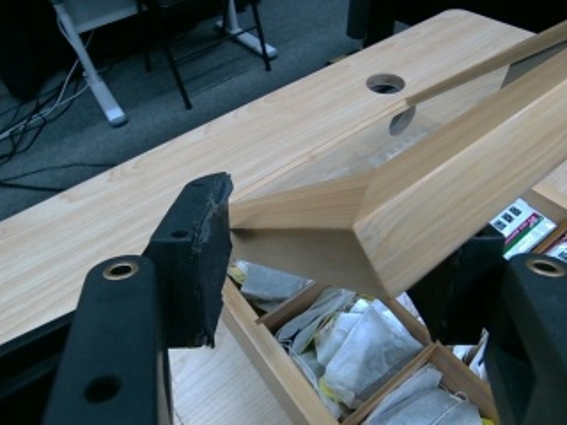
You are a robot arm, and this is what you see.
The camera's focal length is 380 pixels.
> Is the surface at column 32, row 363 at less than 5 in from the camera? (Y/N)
Y
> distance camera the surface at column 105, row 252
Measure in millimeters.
351 mm from the camera.
